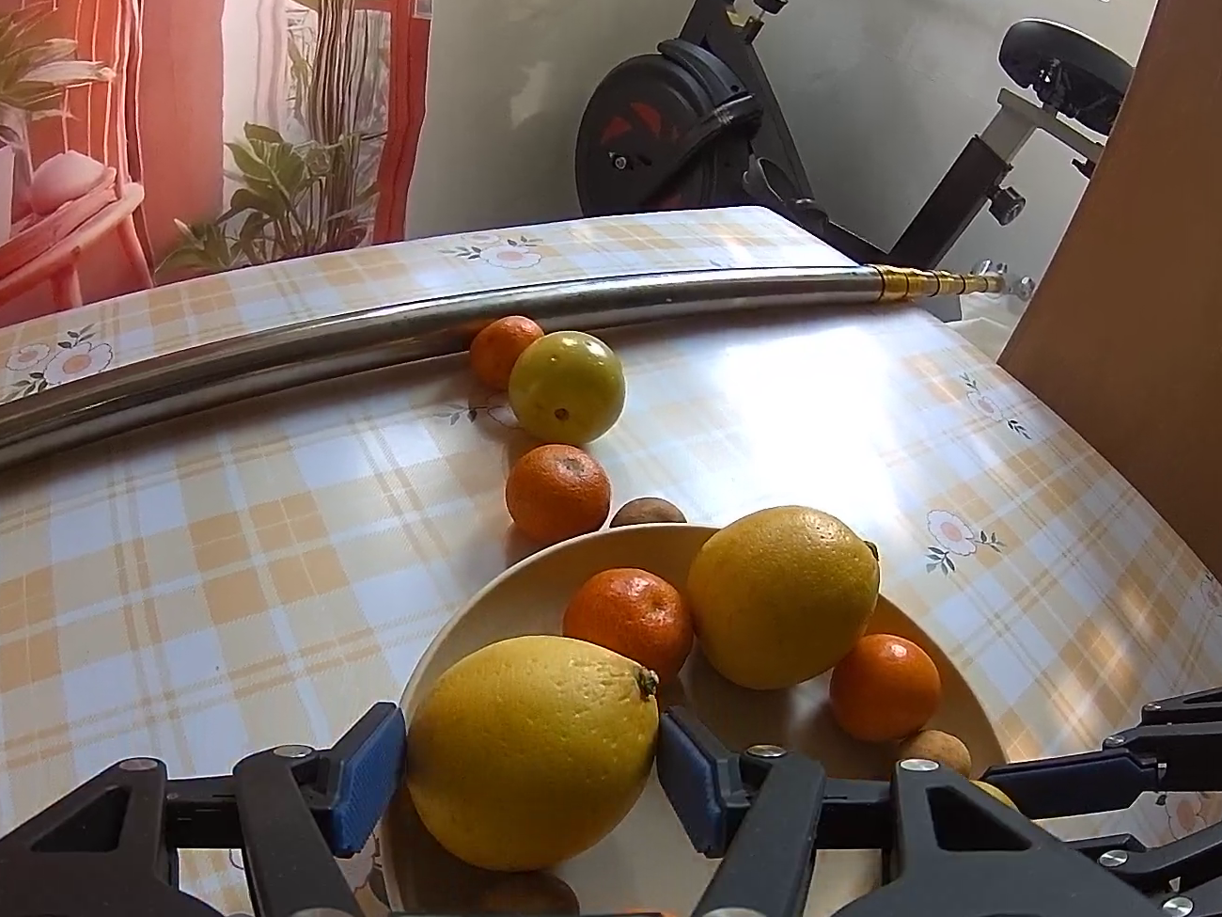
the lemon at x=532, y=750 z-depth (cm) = 12.6
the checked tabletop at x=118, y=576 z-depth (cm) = 21.8
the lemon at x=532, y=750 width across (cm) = 5.0
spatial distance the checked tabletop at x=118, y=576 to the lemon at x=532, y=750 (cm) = 17.4
